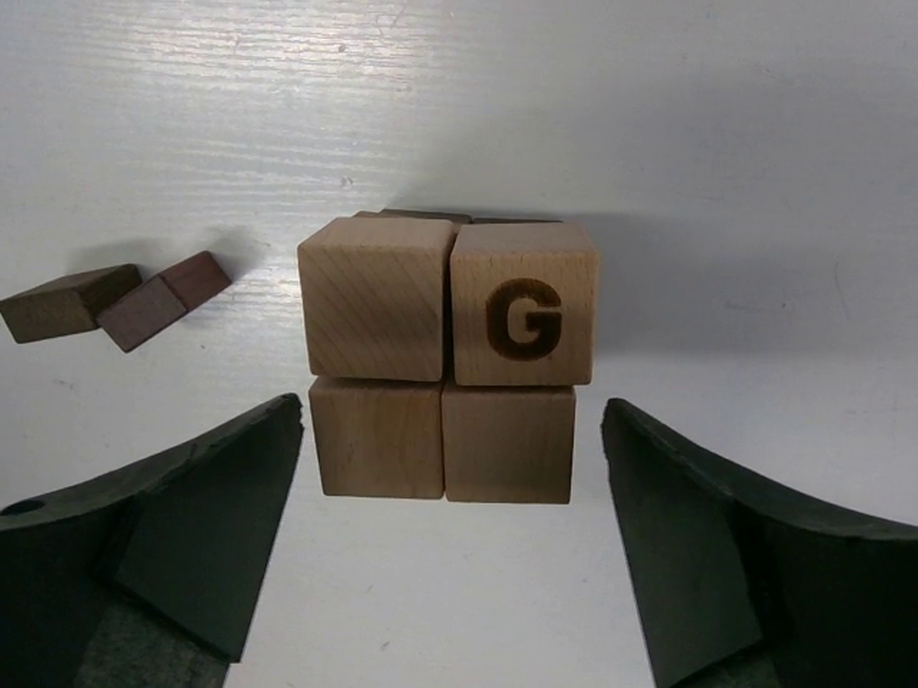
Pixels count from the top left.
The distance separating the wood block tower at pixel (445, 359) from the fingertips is 23 millimetres.
